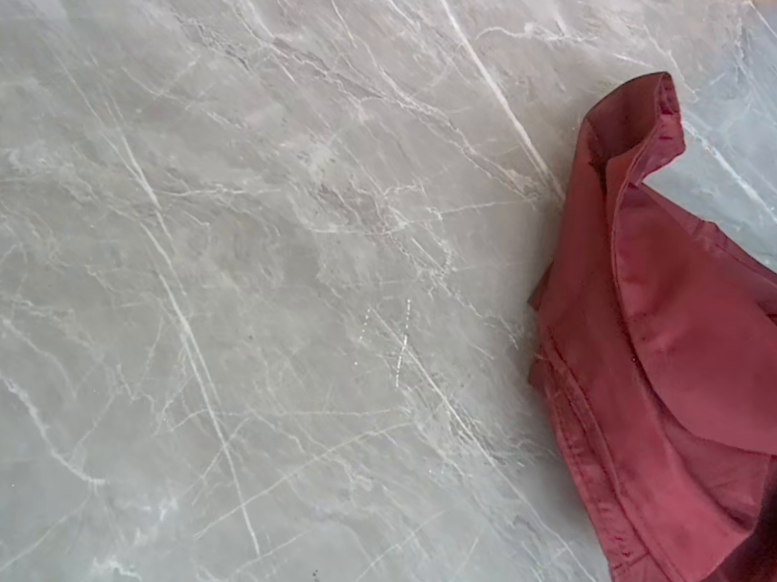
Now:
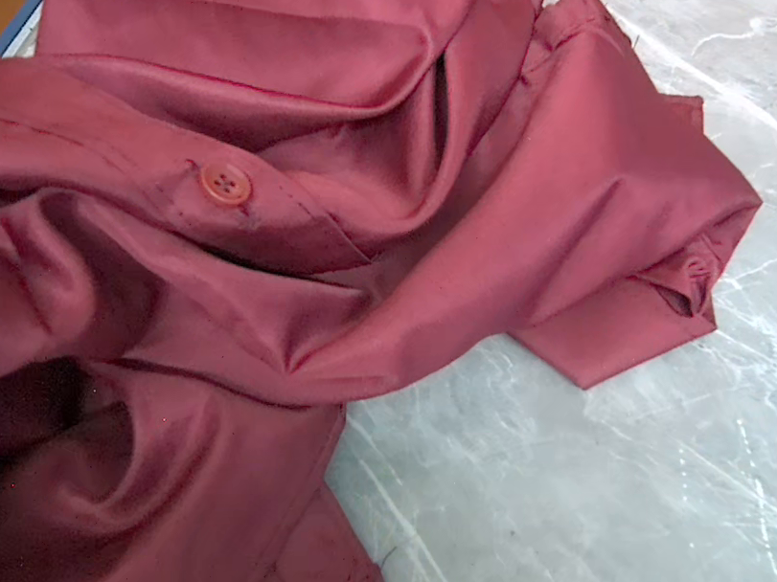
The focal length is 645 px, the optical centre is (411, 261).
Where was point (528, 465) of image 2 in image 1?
[271, 300]
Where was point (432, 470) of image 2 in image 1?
[207, 290]
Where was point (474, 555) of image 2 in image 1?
[223, 346]
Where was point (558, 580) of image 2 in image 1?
[270, 368]
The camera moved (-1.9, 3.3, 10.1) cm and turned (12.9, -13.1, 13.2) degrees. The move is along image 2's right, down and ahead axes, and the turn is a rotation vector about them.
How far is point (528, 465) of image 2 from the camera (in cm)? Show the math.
Same point in image 1: (271, 300)
Lens distortion: small, but non-square pixels can throw off triangulation
Depth by eye ≈ 19.2 cm
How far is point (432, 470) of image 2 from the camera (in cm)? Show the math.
Same point in image 1: (207, 290)
Lens distortion: small, but non-square pixels can throw off triangulation
Depth by eye ≈ 19.3 cm
